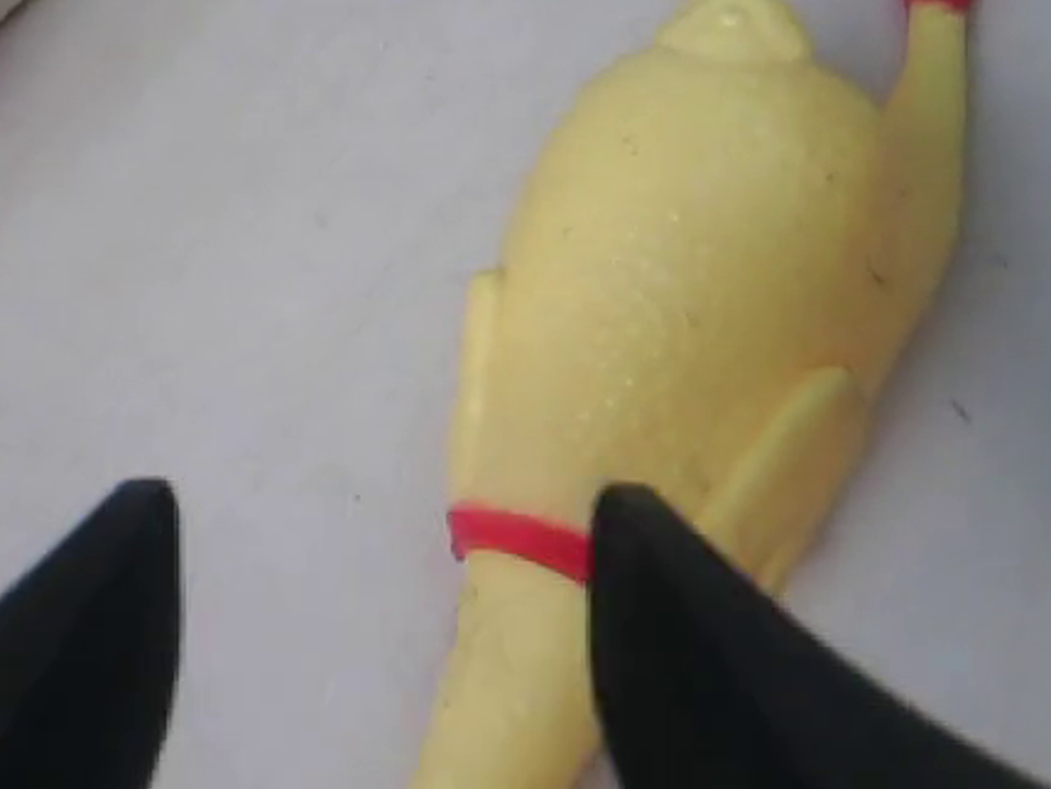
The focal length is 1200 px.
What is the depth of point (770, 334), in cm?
22.2
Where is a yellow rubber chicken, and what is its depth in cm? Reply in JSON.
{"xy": [731, 238], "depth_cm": 22.3}
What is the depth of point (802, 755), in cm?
7.2
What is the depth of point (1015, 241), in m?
0.282
